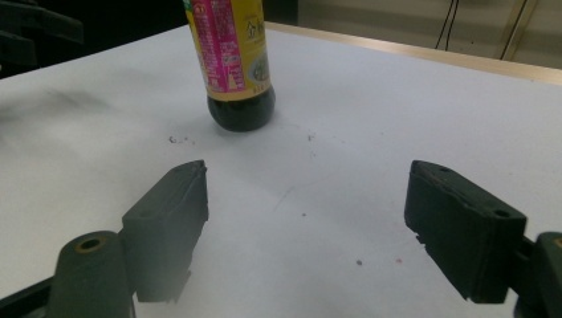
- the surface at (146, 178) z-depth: 0.23 m.
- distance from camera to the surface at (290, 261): 0.17 m.
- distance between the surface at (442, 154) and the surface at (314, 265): 0.14 m.
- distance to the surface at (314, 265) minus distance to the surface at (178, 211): 0.09 m.
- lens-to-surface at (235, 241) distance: 0.18 m.
